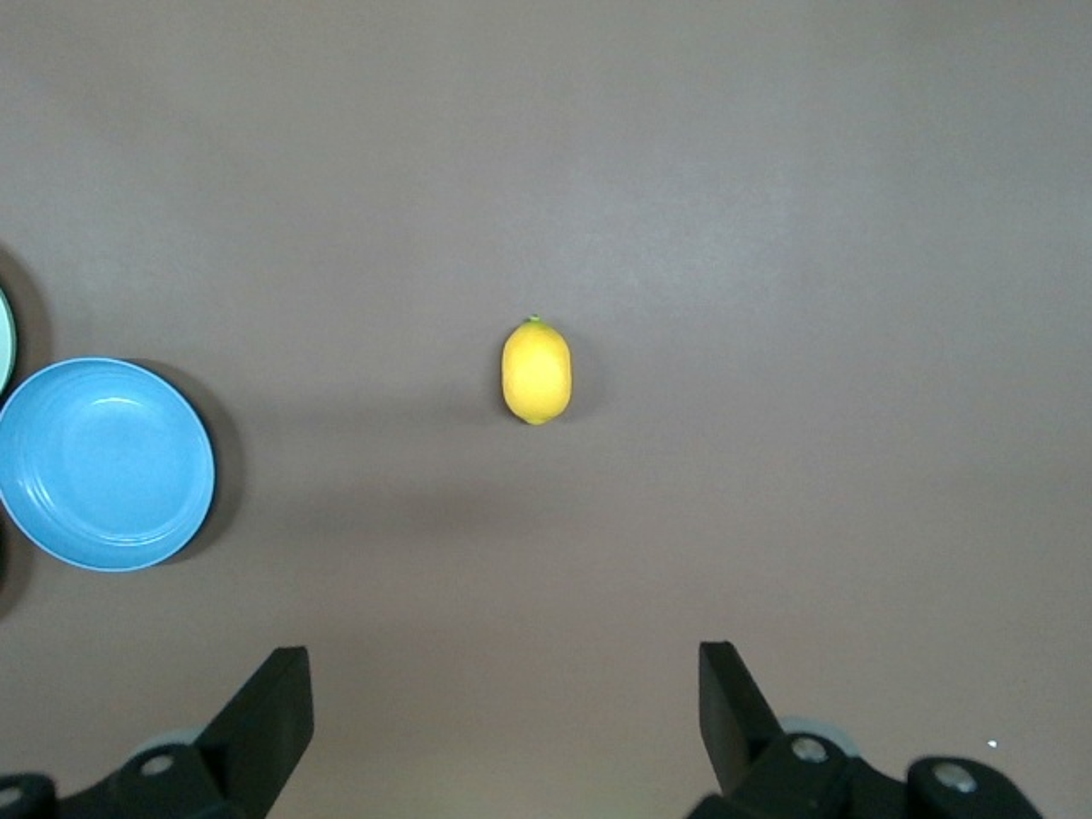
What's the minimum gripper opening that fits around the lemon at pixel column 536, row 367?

About 5.8 cm.

